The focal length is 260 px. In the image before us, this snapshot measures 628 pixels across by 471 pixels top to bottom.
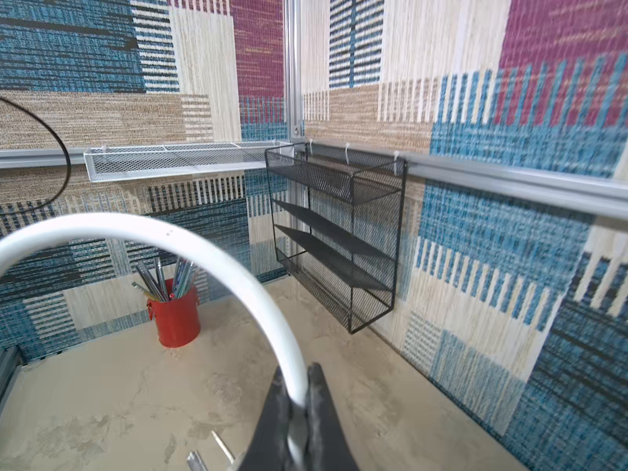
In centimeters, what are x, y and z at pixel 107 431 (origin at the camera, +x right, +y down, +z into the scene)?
(-34.6, 30.6, 42.3)

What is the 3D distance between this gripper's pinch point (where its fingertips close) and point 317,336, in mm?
560

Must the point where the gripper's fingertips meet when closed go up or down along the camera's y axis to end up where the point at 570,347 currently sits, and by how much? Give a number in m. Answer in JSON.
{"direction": "down", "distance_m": 0.085}

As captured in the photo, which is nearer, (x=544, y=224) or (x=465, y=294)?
(x=544, y=224)

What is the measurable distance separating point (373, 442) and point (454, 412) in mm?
159

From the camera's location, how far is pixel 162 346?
58.3 centimetres

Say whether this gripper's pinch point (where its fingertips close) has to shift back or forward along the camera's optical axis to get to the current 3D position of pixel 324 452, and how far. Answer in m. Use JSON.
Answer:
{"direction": "back", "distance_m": 0.034}

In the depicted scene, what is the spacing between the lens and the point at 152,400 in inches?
18.64

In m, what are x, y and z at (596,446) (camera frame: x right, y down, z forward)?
(0.355, 0.248, 0.361)

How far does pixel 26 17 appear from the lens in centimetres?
42.9

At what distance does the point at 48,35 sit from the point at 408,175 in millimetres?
707

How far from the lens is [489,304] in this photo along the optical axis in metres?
0.441

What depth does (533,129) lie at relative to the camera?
0.344m

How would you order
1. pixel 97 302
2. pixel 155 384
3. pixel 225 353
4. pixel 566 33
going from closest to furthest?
pixel 566 33 < pixel 155 384 < pixel 225 353 < pixel 97 302

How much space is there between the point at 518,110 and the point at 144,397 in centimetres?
72.8

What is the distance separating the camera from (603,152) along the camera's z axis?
0.302m

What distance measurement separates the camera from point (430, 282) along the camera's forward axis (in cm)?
52.0

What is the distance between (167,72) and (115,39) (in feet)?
0.335

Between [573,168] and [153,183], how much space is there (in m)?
0.757

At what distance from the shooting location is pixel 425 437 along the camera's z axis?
1.454ft

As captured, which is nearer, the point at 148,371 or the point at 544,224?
the point at 544,224

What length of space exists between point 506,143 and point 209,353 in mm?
638

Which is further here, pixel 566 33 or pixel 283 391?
pixel 566 33

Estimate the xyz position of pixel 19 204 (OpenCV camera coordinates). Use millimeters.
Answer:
(-605, -60, 503)

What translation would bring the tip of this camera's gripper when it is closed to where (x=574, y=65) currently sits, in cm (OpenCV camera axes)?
(28.4, -22.0, 20.6)

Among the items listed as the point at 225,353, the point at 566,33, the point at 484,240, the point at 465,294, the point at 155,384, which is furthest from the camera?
the point at 225,353

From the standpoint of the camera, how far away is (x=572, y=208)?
30.4cm
